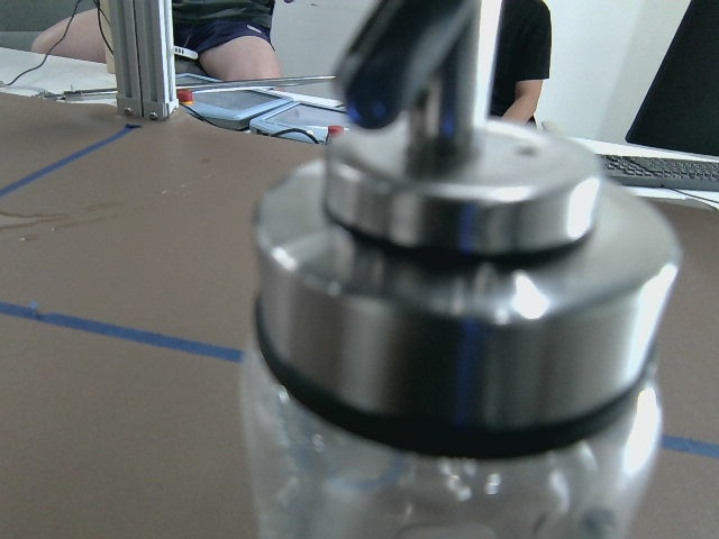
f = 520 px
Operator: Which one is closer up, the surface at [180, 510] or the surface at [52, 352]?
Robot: The surface at [180, 510].
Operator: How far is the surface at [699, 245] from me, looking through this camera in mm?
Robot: 522 millimeters.
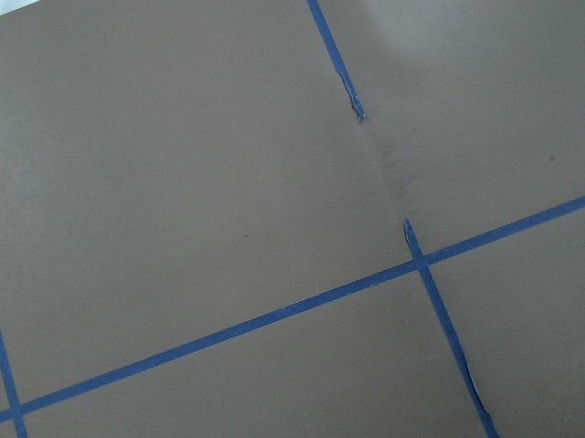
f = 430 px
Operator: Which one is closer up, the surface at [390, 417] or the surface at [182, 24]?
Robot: The surface at [390, 417].
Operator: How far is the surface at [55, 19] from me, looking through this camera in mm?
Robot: 455 millimeters.
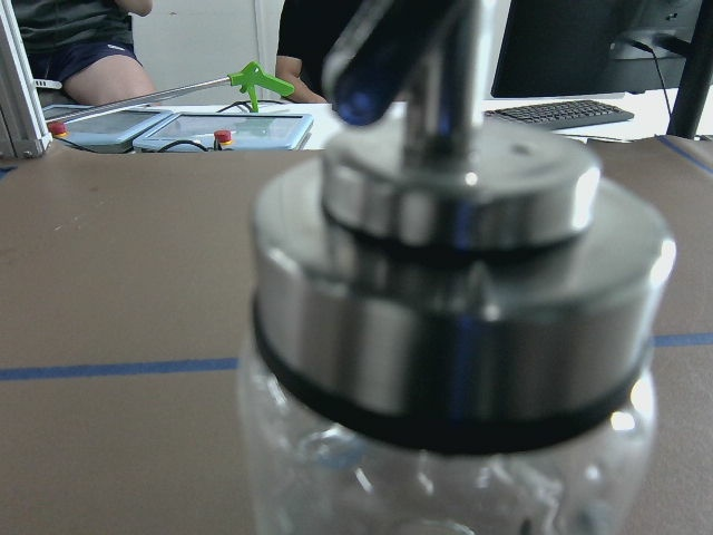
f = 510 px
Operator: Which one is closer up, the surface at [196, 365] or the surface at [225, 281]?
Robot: The surface at [196, 365].
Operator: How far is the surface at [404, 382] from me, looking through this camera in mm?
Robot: 249 millimeters.
